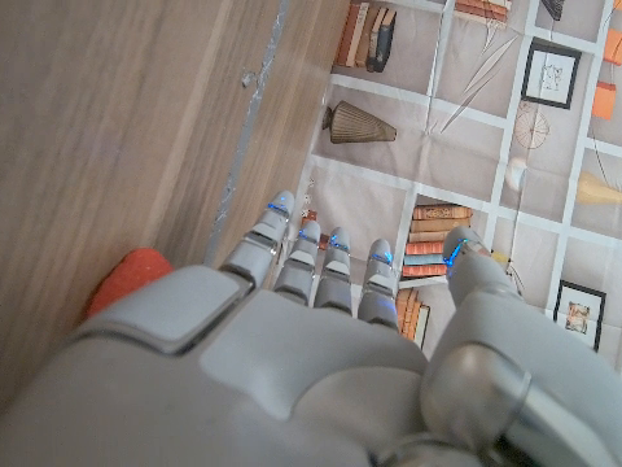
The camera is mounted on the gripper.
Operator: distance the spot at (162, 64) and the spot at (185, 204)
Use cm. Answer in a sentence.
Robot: Between the spot at (162, 64) and the spot at (185, 204), the distance is 7.8 centimetres.
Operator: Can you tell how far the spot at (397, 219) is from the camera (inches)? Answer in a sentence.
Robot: The spot at (397, 219) appears at a camera distance of 19.9 inches.
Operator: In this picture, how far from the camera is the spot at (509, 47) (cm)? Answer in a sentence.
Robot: In camera coordinates, the spot at (509, 47) has a depth of 50.4 centimetres.
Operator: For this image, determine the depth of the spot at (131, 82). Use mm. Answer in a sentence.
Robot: The spot at (131, 82) is at a depth of 141 millimetres.
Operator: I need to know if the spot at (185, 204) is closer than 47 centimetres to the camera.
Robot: Yes.
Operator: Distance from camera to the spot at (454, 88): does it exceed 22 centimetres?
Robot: Yes.
